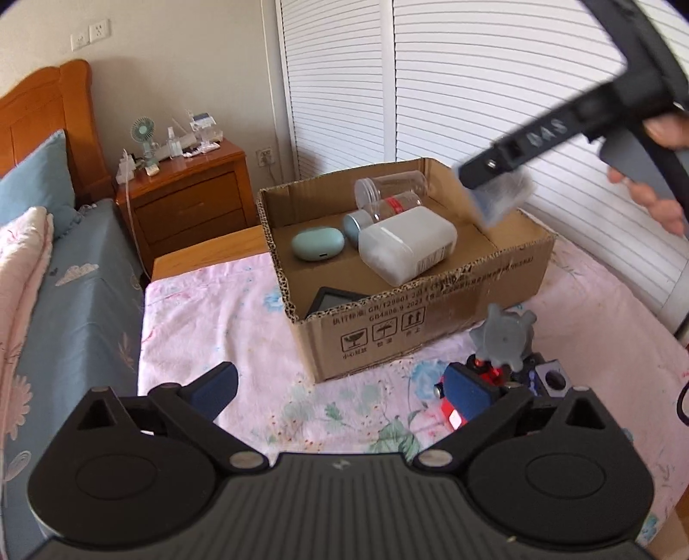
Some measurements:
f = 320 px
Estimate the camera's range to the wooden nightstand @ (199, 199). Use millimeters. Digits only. 1002
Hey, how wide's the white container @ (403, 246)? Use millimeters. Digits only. 64
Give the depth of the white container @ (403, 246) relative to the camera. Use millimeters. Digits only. 288
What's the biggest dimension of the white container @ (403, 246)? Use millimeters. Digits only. 95
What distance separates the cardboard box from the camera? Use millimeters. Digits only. 240
